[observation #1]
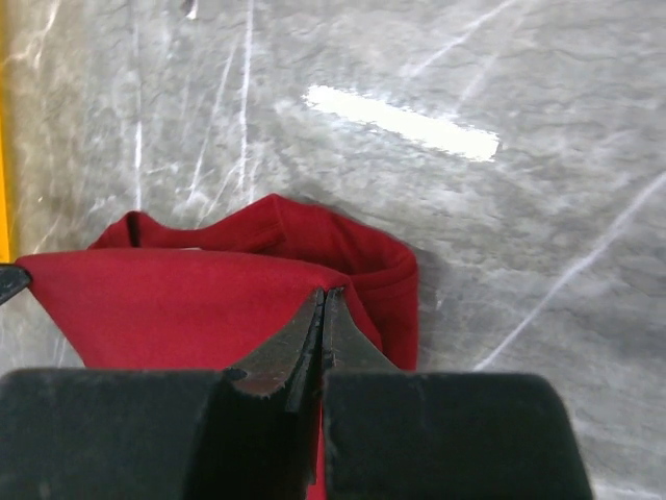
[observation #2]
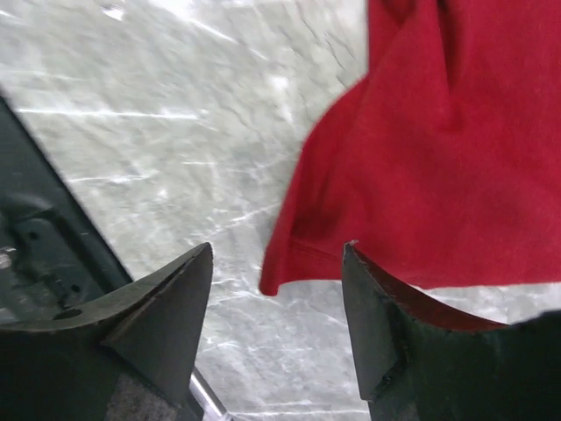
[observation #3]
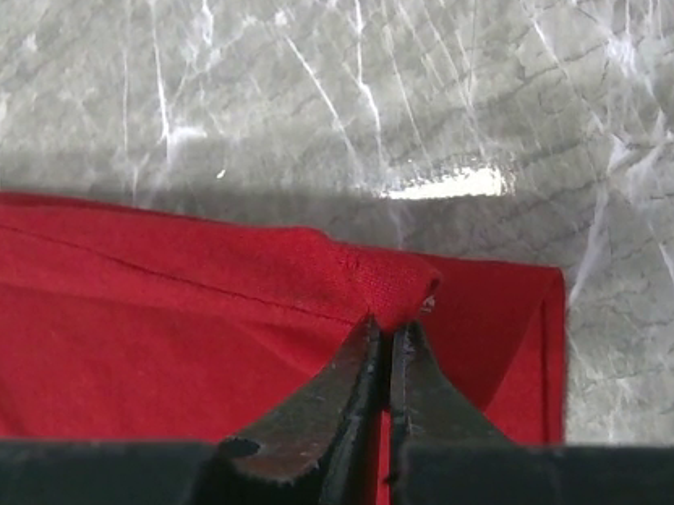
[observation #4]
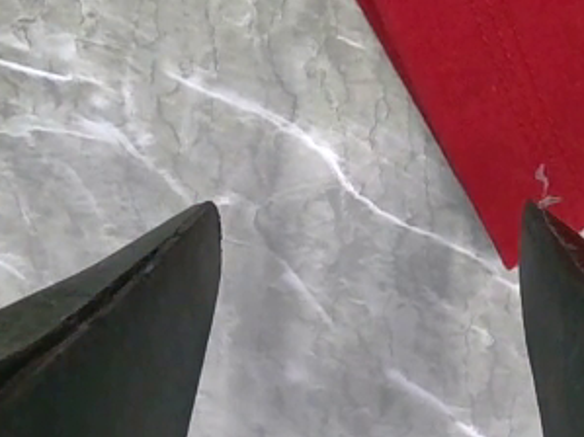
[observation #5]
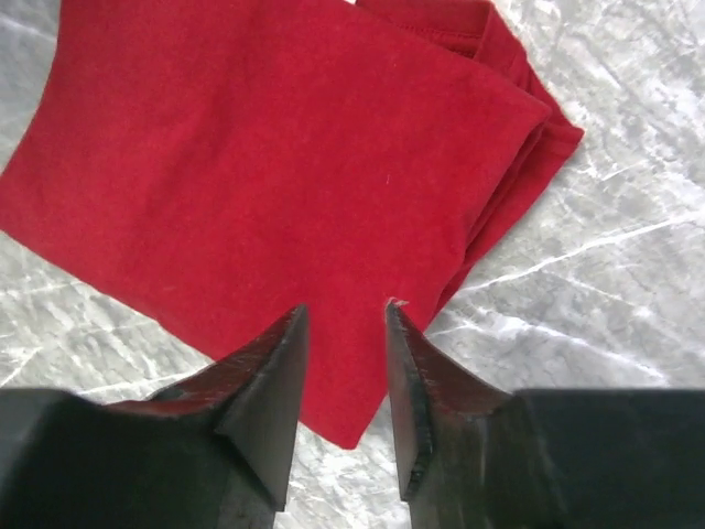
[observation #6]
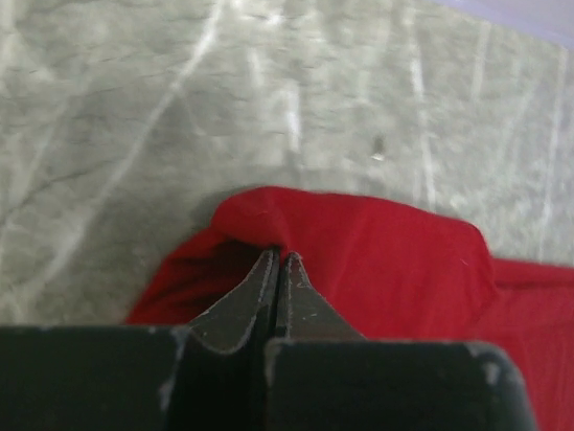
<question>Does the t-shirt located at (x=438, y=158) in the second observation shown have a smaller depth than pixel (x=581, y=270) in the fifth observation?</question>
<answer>Yes.</answer>
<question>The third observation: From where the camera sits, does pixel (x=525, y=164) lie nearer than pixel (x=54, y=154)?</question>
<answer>Yes.</answer>
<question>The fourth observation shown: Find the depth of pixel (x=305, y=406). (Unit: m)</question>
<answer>0.231</answer>
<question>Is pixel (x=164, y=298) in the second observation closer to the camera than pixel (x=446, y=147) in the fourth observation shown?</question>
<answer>Yes.</answer>
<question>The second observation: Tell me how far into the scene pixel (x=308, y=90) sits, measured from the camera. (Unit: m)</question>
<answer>0.162</answer>
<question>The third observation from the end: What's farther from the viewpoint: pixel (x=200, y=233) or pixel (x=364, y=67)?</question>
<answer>pixel (x=364, y=67)</answer>
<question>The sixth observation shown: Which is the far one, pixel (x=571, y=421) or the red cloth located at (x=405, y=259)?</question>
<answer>pixel (x=571, y=421)</answer>
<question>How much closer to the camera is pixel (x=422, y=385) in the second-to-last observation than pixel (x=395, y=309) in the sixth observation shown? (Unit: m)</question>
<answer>0.152</answer>
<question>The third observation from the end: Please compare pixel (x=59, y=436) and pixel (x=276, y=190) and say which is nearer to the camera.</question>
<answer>pixel (x=59, y=436)</answer>
